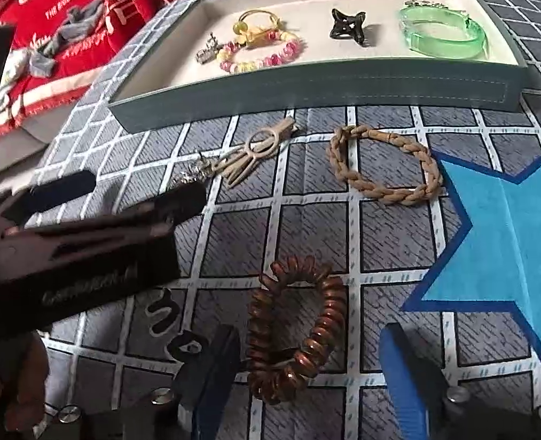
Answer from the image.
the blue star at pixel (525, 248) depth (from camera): 4.6 inches
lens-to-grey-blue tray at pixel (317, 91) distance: 7.4 inches
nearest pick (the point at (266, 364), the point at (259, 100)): The point at (266, 364)
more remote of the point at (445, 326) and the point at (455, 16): The point at (455, 16)
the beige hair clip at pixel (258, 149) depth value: 7.5 inches
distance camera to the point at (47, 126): 46.9 inches
